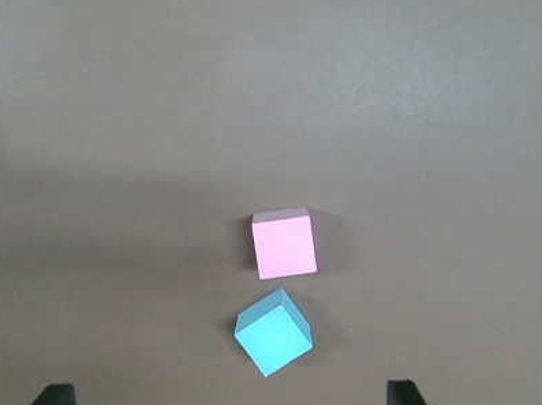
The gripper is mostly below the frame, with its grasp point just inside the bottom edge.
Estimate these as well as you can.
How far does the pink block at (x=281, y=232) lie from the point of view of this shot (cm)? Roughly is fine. 54 centimetres
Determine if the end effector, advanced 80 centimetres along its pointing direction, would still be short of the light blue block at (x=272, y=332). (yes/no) no
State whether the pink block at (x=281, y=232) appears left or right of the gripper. right
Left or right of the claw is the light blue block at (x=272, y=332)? right
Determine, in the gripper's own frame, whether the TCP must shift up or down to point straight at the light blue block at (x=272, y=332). down
